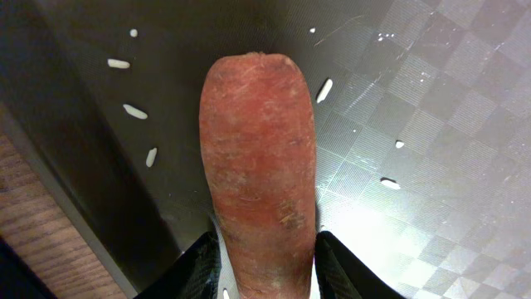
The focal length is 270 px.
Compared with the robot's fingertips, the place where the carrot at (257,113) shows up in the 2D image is higher.
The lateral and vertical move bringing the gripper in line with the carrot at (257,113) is 0 cm left and 5 cm up.
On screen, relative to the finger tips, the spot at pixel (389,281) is lower.
